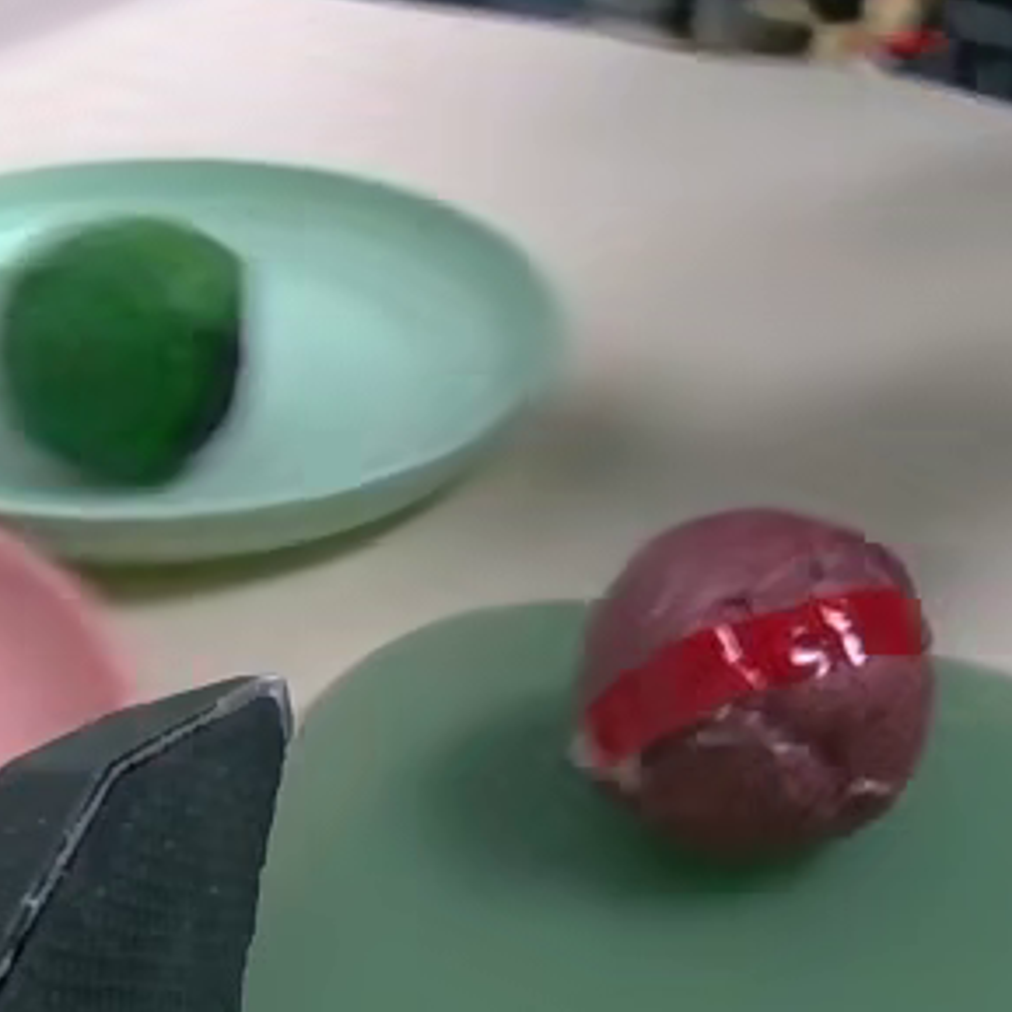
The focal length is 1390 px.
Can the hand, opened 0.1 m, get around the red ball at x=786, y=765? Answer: yes
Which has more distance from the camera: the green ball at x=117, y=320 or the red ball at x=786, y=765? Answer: green ball
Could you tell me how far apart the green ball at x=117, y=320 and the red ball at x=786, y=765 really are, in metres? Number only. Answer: 0.179
